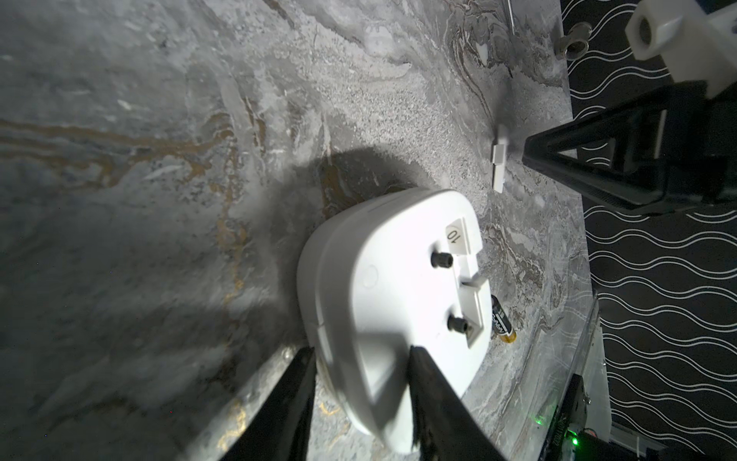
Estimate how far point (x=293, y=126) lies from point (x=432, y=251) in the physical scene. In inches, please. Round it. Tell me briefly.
The Euclidean distance from point (x=432, y=251) to point (x=293, y=126) measures 3 in.
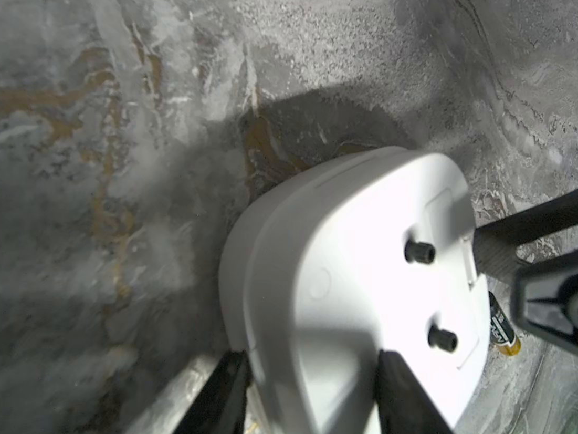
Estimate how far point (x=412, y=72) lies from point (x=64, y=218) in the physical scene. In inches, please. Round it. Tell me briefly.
The Euclidean distance from point (x=64, y=218) to point (x=412, y=72) measures 6 in.
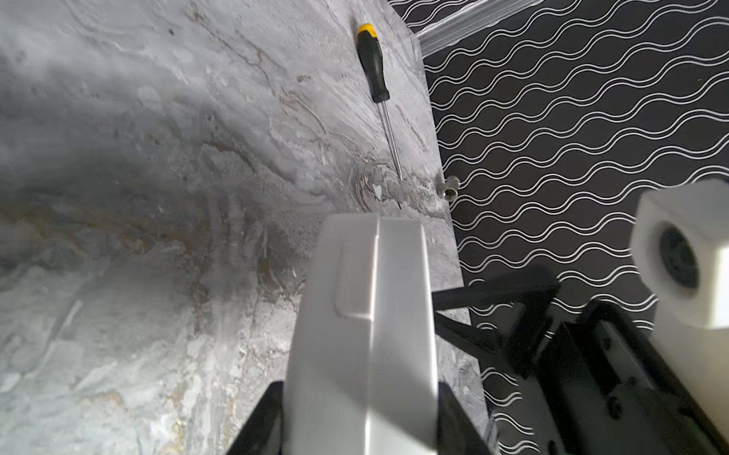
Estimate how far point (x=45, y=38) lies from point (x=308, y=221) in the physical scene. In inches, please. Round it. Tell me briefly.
The Euclidean distance from point (x=308, y=221) to point (x=45, y=38) measures 7 in.
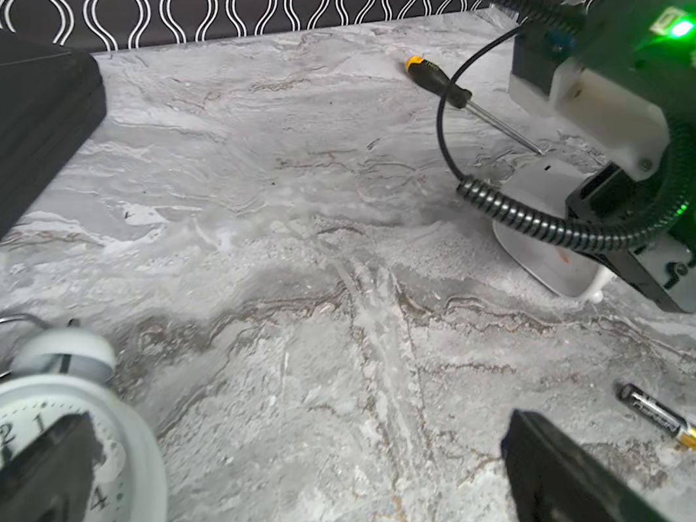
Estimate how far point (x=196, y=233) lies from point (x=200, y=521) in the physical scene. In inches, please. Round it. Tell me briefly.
The Euclidean distance from point (x=200, y=521) to point (x=196, y=233) measures 7 in.
